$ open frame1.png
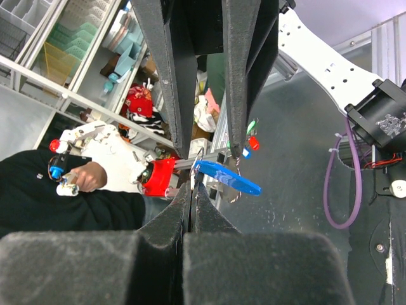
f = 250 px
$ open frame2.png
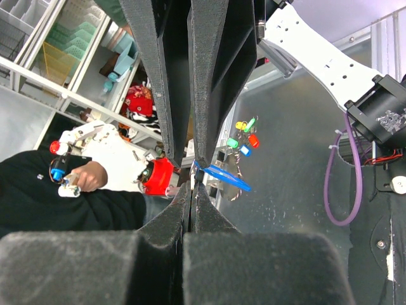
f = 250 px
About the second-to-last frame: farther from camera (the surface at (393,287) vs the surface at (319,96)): the surface at (319,96)
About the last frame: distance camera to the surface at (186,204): 11 cm
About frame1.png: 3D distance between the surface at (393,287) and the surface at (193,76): 43 cm
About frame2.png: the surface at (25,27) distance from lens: 161 cm
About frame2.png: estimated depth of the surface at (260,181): 64 cm
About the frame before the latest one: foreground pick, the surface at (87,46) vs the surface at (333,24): the surface at (333,24)
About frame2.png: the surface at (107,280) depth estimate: 3 cm
